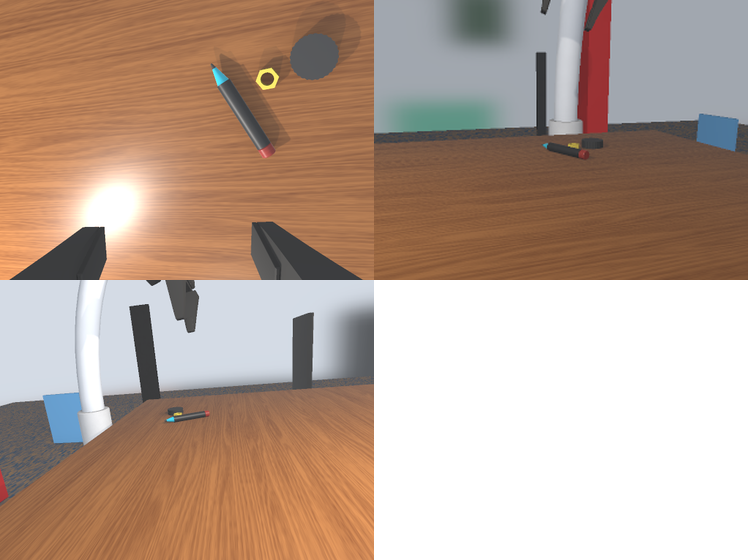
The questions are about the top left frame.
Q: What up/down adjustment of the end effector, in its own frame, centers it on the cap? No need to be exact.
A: Up: 9 centimetres
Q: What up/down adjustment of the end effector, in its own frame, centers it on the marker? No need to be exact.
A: Up: 3 centimetres
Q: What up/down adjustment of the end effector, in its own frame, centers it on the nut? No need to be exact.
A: Up: 6 centimetres
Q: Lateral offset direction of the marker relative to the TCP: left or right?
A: Right
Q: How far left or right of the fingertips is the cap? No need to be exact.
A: Right: 12 centimetres
